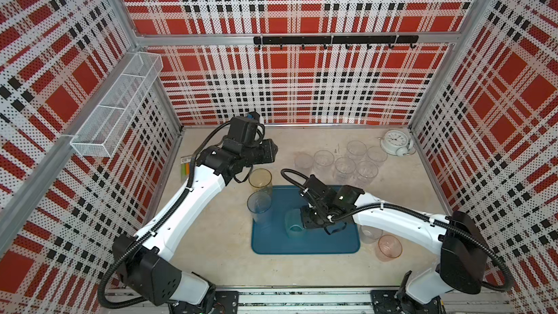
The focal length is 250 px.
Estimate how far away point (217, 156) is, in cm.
53.0
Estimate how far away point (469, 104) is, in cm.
89.7
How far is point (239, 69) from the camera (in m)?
1.039
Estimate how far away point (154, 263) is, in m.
0.392
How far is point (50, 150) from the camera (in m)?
0.591
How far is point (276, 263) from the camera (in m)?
0.831
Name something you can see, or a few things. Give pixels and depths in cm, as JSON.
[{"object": "pink tinted glass", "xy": [388, 248], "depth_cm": 85.5}, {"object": "blue grey frosted cup", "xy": [265, 216], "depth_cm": 88.9}, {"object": "black hook rail", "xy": [391, 39], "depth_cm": 89.9}, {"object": "clear glass", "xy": [375, 153], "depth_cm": 113.0}, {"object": "white wire mesh basket", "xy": [101, 135], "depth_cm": 69.3}, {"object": "white alarm clock", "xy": [396, 142], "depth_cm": 110.8}]
